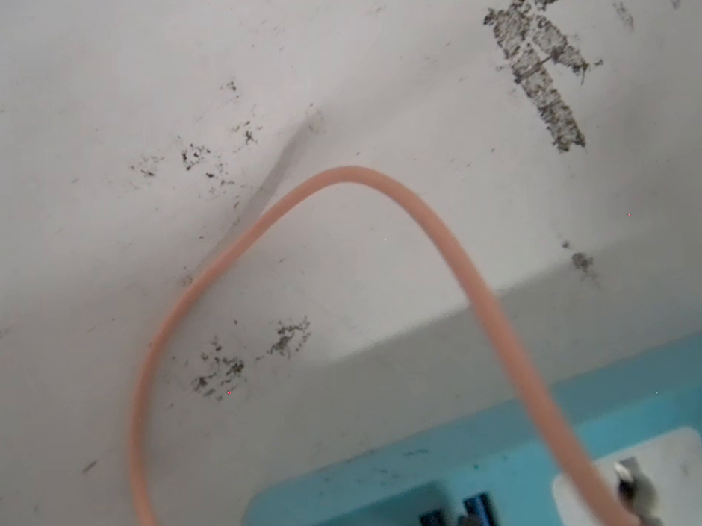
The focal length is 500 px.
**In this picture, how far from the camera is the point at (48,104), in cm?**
About 12.4 centimeters.

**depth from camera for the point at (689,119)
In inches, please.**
About 6.9 inches.

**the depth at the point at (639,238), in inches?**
About 6.5 inches.

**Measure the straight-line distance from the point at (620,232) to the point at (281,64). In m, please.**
About 0.105 meters.

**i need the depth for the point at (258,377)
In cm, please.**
About 12.8 centimeters.

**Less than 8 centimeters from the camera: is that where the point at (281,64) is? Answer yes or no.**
No.

